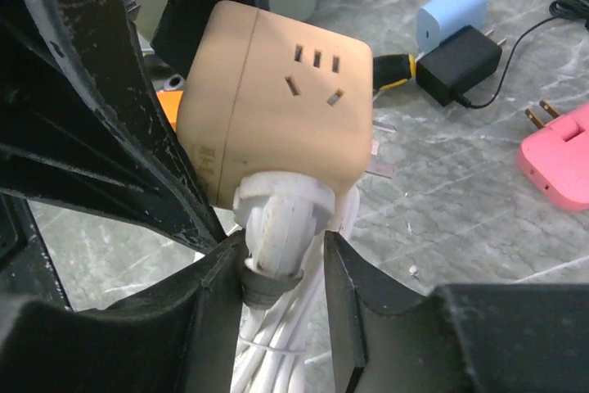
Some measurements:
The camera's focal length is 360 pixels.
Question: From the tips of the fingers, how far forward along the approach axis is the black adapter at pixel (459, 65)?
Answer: Approx. 6.0 inches.

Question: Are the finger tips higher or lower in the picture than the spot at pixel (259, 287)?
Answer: Higher.

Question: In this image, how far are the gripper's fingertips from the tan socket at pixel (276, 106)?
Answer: Approx. 2.5 inches.

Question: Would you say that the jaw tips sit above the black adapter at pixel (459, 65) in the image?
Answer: Nope.

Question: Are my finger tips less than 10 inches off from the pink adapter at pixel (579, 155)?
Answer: Yep.

